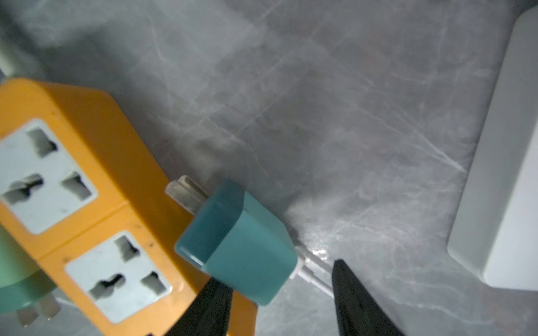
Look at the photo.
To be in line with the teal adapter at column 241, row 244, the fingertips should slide 15 mm to the left.
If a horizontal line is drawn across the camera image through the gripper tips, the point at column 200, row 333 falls below it.
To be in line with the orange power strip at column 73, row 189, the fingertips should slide 84 mm to the left.
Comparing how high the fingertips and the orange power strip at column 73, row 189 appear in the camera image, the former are lower.
